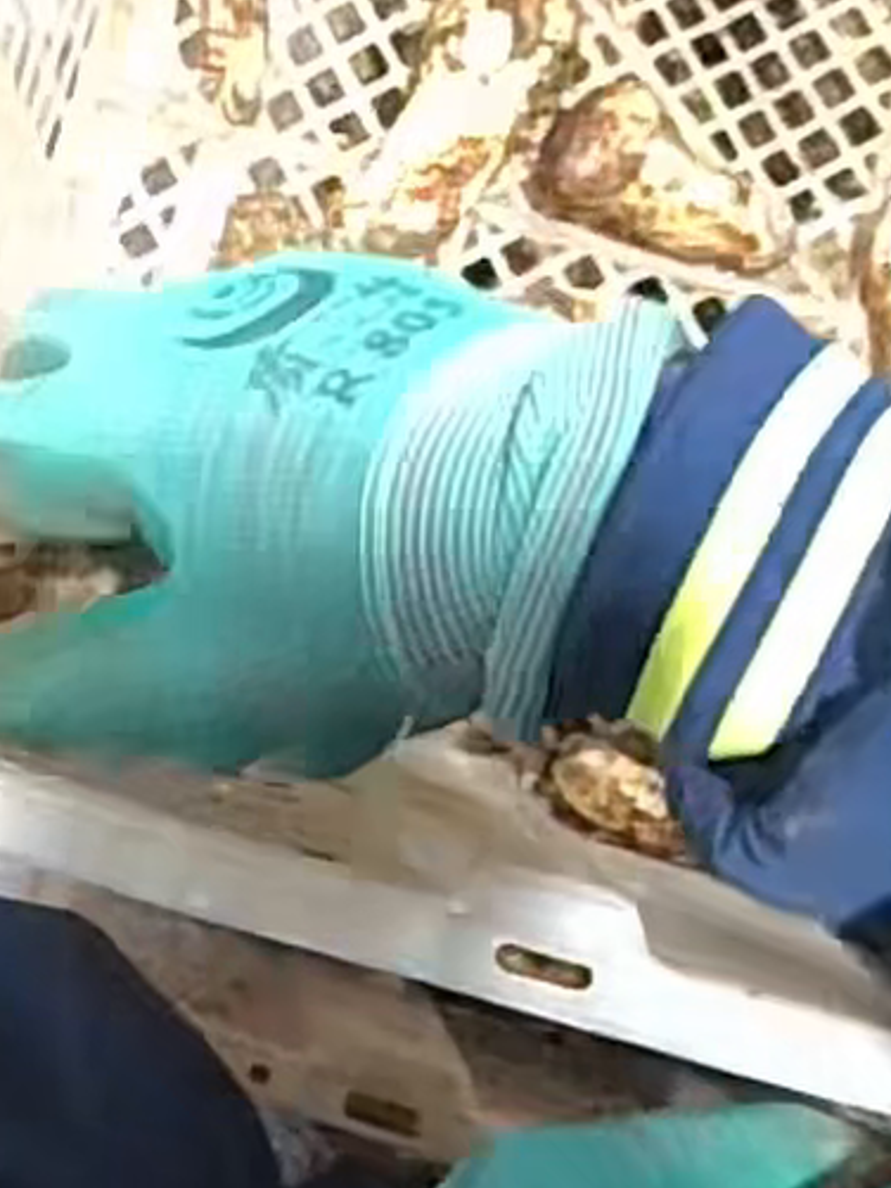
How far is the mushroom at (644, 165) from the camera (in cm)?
45.5
